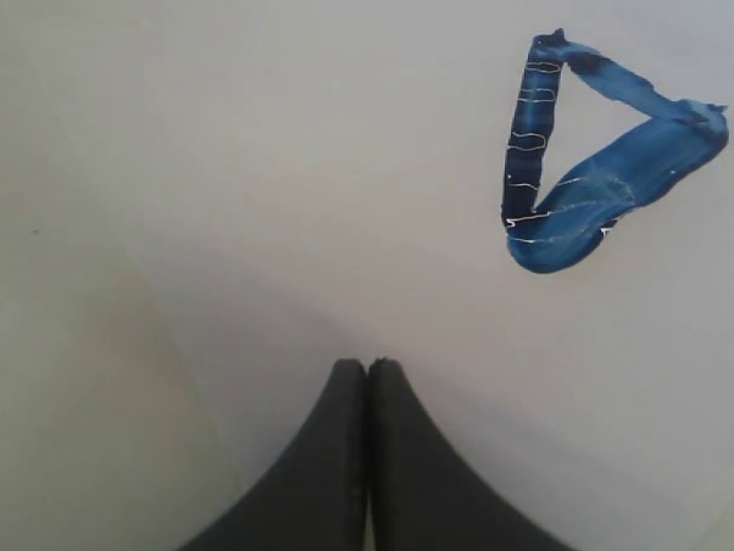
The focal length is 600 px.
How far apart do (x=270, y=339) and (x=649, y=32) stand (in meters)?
0.194

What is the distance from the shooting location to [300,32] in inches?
7.28

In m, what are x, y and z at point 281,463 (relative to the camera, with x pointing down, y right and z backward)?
(0.025, -0.011, -0.081)

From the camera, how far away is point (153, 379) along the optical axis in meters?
0.127

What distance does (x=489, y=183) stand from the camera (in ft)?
0.574

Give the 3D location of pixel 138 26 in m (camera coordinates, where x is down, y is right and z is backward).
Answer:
(-0.072, -0.066, -0.171)

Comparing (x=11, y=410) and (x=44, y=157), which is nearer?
(x=11, y=410)

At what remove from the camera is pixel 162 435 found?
122 millimetres

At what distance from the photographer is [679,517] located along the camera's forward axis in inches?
5.44

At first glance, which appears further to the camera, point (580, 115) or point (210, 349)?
point (580, 115)

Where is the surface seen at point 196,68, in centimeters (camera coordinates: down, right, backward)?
(-5.9, -4.8, -16.8)

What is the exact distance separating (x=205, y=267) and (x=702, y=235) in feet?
0.479

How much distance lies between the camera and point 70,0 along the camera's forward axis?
170mm

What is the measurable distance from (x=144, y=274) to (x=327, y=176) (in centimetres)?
5.4

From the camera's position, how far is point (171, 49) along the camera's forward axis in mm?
170

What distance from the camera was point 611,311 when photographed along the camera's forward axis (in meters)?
0.162

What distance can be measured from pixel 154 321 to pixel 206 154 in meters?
0.048

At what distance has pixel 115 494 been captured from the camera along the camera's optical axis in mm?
115

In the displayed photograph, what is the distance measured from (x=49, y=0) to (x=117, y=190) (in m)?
0.069

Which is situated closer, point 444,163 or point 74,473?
point 74,473

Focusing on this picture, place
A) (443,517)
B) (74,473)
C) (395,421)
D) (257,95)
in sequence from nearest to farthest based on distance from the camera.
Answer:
(443,517), (395,421), (74,473), (257,95)

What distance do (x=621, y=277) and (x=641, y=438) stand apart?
4.5 cm

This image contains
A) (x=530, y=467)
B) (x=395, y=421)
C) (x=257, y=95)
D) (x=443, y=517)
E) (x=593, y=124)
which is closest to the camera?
(x=443, y=517)
